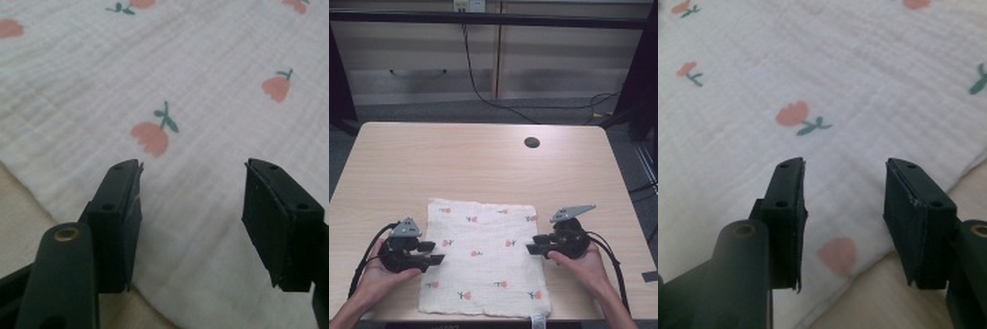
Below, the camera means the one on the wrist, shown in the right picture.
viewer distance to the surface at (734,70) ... 0.179 m
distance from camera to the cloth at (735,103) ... 0.167 m
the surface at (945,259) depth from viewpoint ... 0.070 m
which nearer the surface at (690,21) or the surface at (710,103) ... the surface at (710,103)
